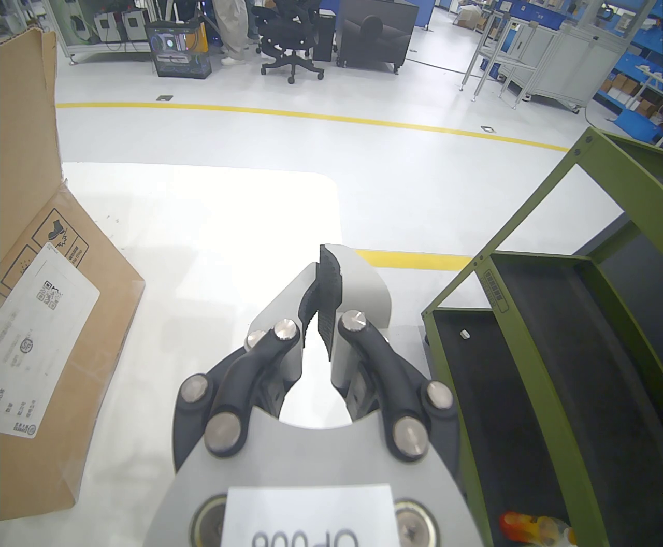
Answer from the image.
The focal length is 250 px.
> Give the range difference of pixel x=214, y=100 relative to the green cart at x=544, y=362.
roughly 1.48 meters
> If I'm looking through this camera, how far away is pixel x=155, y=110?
roughly 1.80 meters
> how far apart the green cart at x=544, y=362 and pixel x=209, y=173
roughly 0.77 meters
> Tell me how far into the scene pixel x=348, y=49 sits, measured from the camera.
roughly 2.53 meters
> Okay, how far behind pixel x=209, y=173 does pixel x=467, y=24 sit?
roughly 3.93 meters
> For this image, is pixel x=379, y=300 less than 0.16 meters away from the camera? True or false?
true
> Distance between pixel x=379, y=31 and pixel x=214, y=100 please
roughly 1.86 meters
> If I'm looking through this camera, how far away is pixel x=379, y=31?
roughly 2.38 meters
